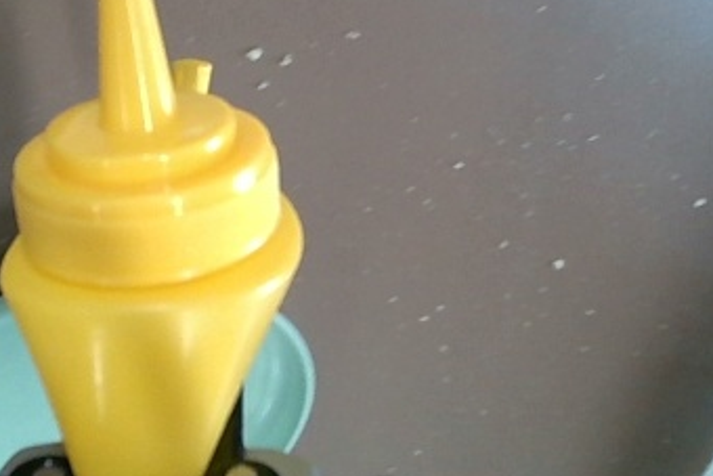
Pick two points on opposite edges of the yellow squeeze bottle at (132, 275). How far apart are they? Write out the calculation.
Actual span ≈ 3.7 cm
Endpoints: (18, 240), (270, 317)
Apparent span = √((270 - 18)² + (317 - 240)²) = 264 px
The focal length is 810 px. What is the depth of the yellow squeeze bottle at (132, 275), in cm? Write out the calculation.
Depth = focal length · actual span / apparent span = 810 · 3.7 / 264 = 11.4 cm
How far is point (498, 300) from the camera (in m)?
0.428
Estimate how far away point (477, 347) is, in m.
0.447
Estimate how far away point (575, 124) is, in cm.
36.9
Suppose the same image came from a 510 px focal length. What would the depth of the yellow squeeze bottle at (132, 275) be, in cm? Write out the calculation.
Depth = focal length · actual span / apparent span = 510 · 3.7 / 264 = 7.1 cm
